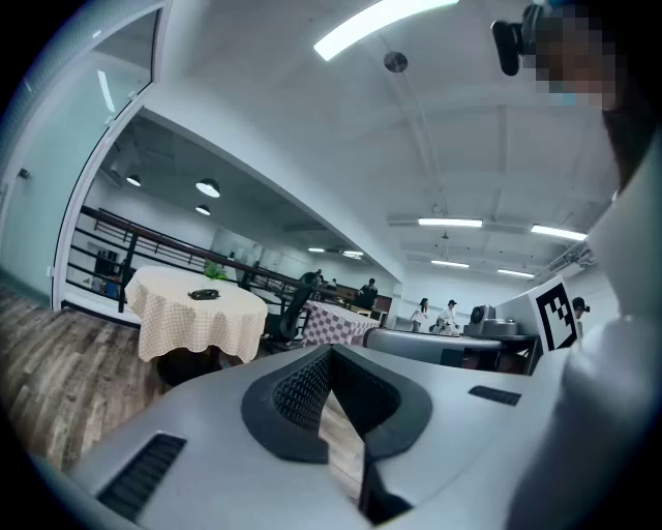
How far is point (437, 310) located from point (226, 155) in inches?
273.05

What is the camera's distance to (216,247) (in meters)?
5.910

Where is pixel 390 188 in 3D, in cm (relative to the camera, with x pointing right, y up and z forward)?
(144.2, 181.8, 328.6)

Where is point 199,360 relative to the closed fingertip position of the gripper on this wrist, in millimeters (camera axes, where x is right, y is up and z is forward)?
(-1212, -824, 959)

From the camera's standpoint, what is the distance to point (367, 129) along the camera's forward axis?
211.4 cm

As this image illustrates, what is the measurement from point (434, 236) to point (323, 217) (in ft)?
12.228

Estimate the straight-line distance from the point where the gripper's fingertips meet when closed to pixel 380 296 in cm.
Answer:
667.7

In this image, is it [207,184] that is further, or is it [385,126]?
[207,184]

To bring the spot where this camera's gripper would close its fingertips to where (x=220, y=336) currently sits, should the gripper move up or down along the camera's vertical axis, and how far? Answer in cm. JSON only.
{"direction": "down", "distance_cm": 32.8}

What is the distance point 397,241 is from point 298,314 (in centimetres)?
473.3

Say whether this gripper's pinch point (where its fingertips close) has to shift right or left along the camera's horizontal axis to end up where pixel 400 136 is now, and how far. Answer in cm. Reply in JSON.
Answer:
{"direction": "right", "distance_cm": 119.5}

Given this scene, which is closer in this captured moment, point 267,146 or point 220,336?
point 220,336

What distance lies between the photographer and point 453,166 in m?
2.084

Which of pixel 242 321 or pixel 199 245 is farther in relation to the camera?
pixel 199 245

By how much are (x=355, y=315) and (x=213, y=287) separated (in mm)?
1831

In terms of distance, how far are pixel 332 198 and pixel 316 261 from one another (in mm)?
5766

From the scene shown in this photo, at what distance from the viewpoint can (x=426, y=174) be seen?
8.275ft

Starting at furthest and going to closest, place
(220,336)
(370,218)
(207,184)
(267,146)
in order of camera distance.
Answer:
1. (370,218)
2. (207,184)
3. (267,146)
4. (220,336)

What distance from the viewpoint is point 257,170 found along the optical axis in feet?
5.482

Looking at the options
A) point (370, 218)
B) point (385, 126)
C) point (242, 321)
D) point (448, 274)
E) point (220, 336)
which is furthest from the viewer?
point (448, 274)

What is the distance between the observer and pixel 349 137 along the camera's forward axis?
2.347 m

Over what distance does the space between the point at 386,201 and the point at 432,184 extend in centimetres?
126.0

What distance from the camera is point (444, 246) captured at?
14.797 feet

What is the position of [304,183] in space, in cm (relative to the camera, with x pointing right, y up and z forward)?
(-37.3, 128.7, 223.9)

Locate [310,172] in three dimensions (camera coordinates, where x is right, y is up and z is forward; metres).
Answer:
(-0.291, 1.541, 2.313)

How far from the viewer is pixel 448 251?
15.171 feet

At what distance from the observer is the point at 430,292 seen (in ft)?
17.294
